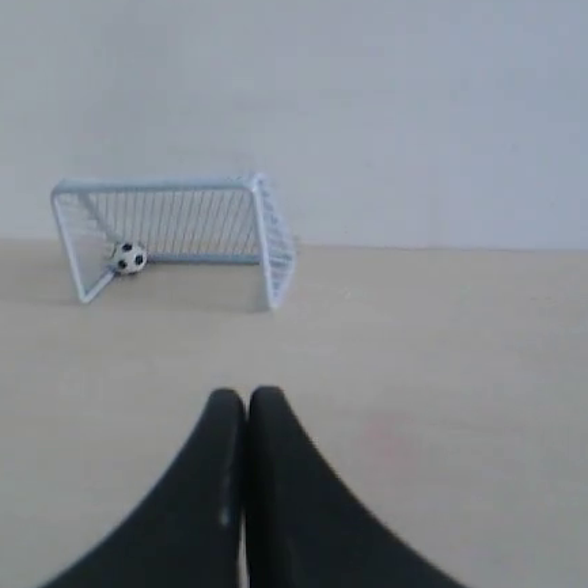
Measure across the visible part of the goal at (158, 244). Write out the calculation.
True size ≈ 22.0 cm
Edge pixels: (64, 247), (292, 240)
Size in the image = √((292 − 64)² + (247 − 240)²) = 228 px
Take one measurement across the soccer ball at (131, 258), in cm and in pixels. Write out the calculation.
True size ≈ 3.8 cm
Edge pixels: (109, 258), (145, 258)
Size in the image = 145 − 109 = 36 px
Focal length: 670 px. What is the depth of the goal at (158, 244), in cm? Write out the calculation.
Depth = focal length × true size ÷ size in the image = 670 × 22.0 ÷ 228 = 64.6 cm
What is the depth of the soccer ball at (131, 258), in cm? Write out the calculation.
Depth = focal length × true size ÷ size in the image = 670 × 3.8 ÷ 36 = 70.7 cm
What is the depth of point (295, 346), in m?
0.556
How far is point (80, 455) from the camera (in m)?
0.479
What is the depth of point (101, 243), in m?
0.709
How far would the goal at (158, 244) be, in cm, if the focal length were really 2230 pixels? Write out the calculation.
Depth = focal length × true size ÷ size in the image = 2230 × 22.0 ÷ 228 = 215.2 cm
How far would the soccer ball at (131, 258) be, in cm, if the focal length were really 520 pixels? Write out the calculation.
Depth = focal length × true size ÷ size in the image = 520 × 3.8 ÷ 36 = 54.9 cm
